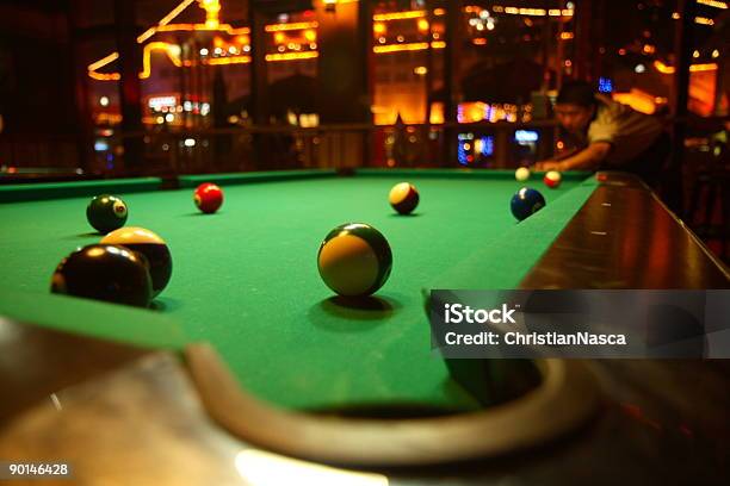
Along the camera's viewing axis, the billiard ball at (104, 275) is 0.558 metres out.
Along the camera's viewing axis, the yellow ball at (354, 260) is 0.603 metres out.
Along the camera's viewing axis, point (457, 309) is 0.508 metres out.
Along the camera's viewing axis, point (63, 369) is 0.479 metres out.
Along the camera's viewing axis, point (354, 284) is 0.601 metres out.
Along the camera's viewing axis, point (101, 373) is 0.477 metres out.
